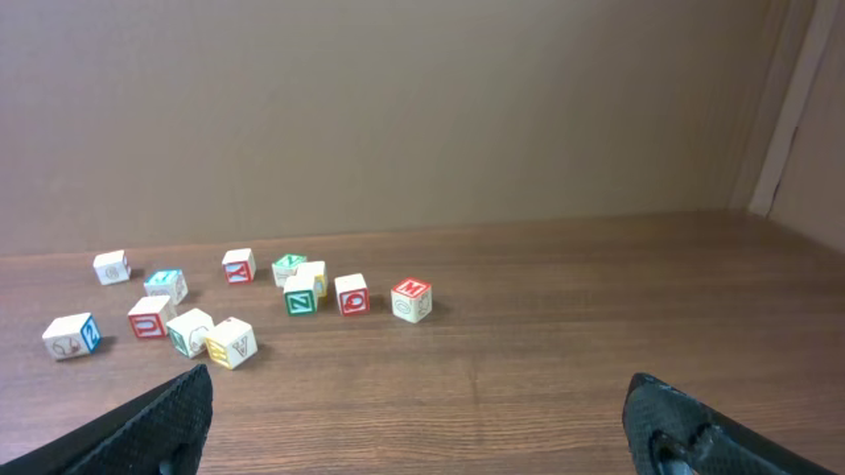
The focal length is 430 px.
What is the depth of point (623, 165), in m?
0.61
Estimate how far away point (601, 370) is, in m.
0.35
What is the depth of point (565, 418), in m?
0.31
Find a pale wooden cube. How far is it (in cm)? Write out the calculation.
Position in the image: (71, 335)
Endpoints: (67, 317), (75, 356)
Size in pixels = √((75 - 67)² + (356 - 317)²) = 40 px
True size ≈ 3.7 cm
Depth = focal length × true size / size in pixels = 430 × 3.7 / 40 = 39.8 cm
